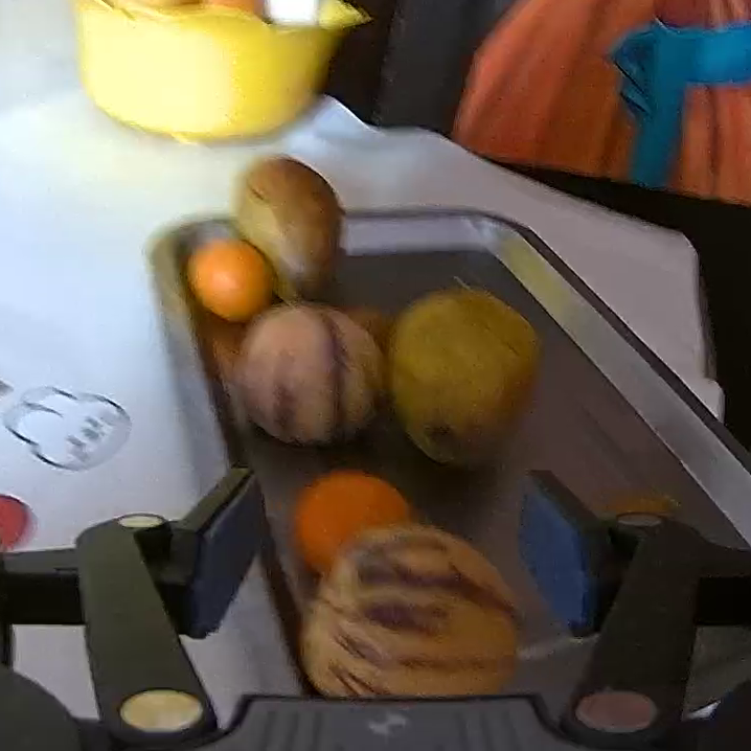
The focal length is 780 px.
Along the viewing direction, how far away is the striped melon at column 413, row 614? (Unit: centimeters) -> 15.5 centimeters.
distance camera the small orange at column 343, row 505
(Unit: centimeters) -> 21.4 centimeters.
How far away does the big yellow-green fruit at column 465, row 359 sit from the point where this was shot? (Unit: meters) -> 0.257 meters.
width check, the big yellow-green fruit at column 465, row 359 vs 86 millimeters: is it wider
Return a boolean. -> False
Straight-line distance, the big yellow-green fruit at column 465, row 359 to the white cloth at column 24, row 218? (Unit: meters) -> 0.252 meters.
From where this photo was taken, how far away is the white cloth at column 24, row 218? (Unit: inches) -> 14.6 inches.
